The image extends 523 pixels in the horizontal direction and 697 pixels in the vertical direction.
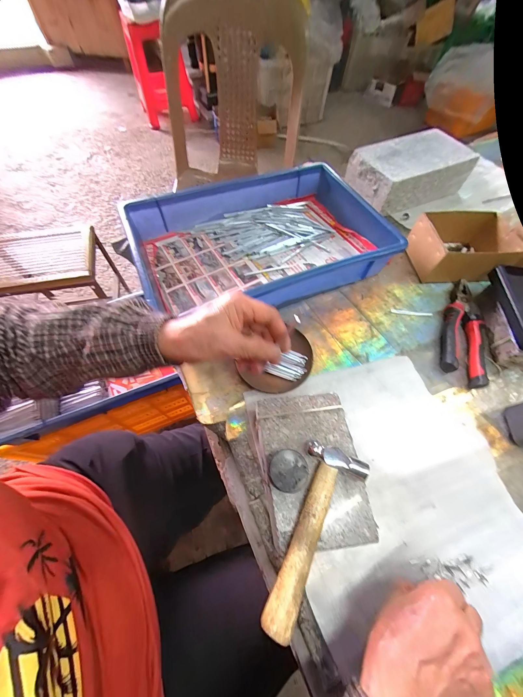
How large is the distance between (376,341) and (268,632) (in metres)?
0.360

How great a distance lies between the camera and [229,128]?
75.6 cm

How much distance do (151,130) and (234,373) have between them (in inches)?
82.83

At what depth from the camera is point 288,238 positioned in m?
0.507

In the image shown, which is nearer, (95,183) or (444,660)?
(444,660)

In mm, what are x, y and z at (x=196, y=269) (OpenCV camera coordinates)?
(-121, -146, 464)

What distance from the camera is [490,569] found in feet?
0.905

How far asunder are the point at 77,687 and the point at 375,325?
1.600 feet

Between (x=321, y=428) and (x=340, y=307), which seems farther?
(x=340, y=307)

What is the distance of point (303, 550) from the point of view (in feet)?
0.708

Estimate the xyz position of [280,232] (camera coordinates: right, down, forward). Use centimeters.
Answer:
(3.9, -24.0, 51.5)

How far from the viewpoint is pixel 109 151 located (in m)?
1.507

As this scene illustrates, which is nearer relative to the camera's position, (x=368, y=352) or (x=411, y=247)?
(x=368, y=352)

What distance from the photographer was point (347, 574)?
268 millimetres

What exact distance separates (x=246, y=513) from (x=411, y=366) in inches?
12.06

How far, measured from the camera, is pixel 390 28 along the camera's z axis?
1.752m

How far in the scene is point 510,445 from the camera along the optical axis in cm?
33.9

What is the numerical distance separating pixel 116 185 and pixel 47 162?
0.629 m

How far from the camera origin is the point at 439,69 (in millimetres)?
1595

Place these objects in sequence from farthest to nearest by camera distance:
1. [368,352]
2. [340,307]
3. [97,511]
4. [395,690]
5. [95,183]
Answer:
[95,183] > [340,307] > [368,352] > [97,511] > [395,690]

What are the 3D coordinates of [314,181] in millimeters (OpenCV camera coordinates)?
(114, -361, 540)

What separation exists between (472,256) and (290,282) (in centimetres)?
32.1

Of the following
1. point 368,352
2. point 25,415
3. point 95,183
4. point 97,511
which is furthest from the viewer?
point 95,183
